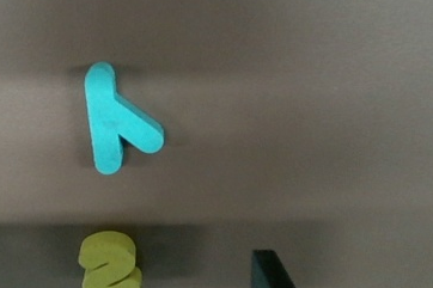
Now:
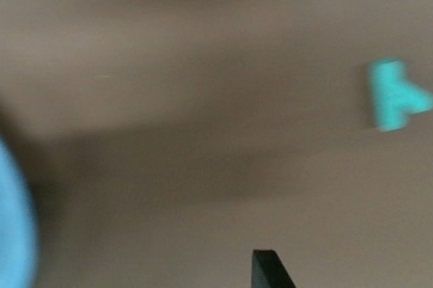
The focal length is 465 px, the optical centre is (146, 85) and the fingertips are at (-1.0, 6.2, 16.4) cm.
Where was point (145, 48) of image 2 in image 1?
out of view
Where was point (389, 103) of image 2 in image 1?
[108, 130]
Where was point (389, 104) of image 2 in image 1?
[108, 132]
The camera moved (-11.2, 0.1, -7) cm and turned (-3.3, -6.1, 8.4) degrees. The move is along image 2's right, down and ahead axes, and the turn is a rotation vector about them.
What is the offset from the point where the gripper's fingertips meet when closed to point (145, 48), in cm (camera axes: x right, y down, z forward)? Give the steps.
Same point in image 1: out of view, so can't triangulate
Depth: about 21.7 cm
Right of the camera = (x - centre x) * depth / focal length = (145 - 146) * 21.7 / 465 = 0.0 cm
Down from the camera = (y - centre y) * depth / focal length = (48 - 85) * 21.7 / 465 = -1.7 cm
Offset = (right, down, depth) - fingertips = (0.0, -1.7, 21.7) - (-1.0, 6.2, 16.4) = (1.0, -7.9, 5.3) cm
Between the fingers? no
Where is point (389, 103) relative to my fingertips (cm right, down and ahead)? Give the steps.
Same point in image 1: (108, 130)
Lens distortion: small
With the camera's turn undone = (108, 130) rotated by (3.3, 6.1, -8.4) degrees = (162, 104)
Disparity in x = 162 - 389 = -227 px
Pixels from centre = 162 - 146 = 16 px
Depth = (focal length * move right - pixels from centre * move ahead) / disparity = (465 * (-11.2) - 16 * (-7)) / (-227) = (-5208 - (-112)) / (-227) = -5096 / (-227) = 22.4 cm
Right of the camera = (x - centre x) * depth / focal length = (389 - 146) * 22.4 / 465 = 11.7 cm
Down from the camera = (y - centre y) * depth / focal length = (103 - 85) * 22.4 / 465 = 0.9 cm
Offset = (right, down, depth) - fingertips = (11.7, 0.9, 22.4) - (-1.0, 6.2, 16.4) = (12.7, -5.3, 6.0) cm
Between the fingers? no
